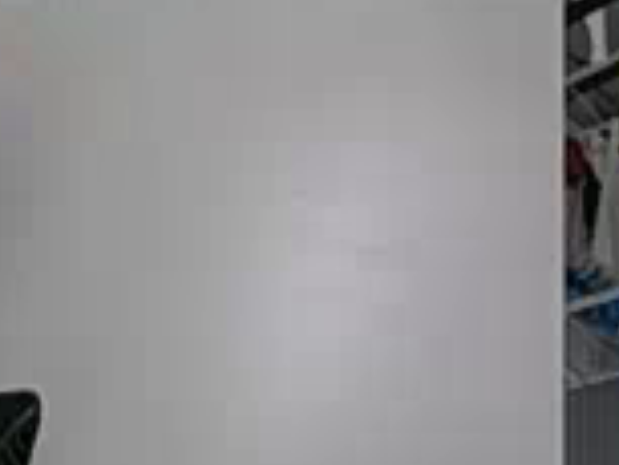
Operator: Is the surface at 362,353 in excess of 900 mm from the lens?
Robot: No.
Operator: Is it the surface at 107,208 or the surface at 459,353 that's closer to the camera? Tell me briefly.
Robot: The surface at 107,208.
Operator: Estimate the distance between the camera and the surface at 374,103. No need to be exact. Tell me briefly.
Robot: Approximately 489 mm.
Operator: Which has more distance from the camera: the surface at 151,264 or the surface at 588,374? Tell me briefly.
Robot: The surface at 588,374 is more distant.
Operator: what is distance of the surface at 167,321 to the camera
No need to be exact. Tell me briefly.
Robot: Depth: 349 mm.
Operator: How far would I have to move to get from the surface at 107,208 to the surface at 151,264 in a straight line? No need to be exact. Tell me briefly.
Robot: approx 28 mm
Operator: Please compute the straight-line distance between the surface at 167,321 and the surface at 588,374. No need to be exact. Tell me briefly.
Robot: Around 1712 mm.
